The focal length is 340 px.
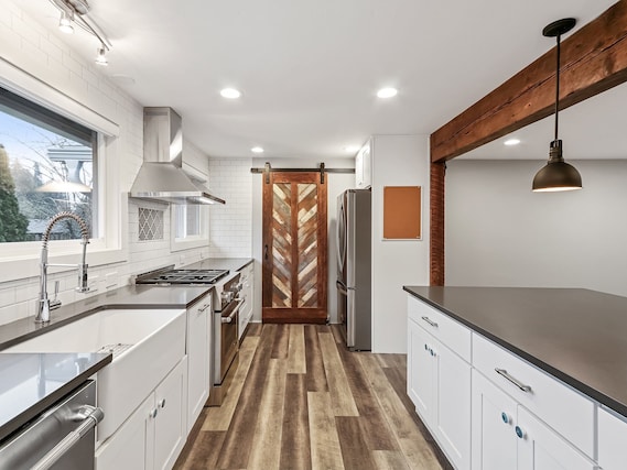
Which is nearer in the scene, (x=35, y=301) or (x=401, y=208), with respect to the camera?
(x=35, y=301)

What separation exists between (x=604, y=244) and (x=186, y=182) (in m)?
5.61

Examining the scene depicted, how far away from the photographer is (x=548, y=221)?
489 centimetres

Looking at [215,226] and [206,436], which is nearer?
[206,436]

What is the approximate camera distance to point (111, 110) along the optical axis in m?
2.36

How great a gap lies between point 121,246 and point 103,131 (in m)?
0.81

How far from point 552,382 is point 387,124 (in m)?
2.79

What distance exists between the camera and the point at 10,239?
5.22 ft

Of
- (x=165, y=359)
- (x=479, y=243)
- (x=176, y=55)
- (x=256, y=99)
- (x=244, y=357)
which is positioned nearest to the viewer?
(x=165, y=359)

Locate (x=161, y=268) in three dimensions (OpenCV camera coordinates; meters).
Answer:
(-1.46, 0.32, 3.17)

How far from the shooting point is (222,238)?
499 centimetres

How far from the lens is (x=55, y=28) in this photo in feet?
5.62

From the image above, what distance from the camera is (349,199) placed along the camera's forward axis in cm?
385

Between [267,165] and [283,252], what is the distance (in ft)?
4.26

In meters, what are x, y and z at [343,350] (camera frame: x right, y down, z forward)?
(0.33, 1.31, 3.85)

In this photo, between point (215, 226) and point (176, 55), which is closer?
point (176, 55)

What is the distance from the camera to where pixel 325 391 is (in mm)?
2843

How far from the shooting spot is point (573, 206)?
4.92 meters

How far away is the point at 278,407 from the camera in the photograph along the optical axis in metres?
2.56

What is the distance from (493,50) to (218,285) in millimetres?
2443

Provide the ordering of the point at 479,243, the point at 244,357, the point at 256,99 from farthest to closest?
the point at 479,243
the point at 244,357
the point at 256,99

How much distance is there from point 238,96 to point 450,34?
155 centimetres

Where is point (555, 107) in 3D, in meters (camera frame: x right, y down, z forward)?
(1.35, -0.71, 1.94)
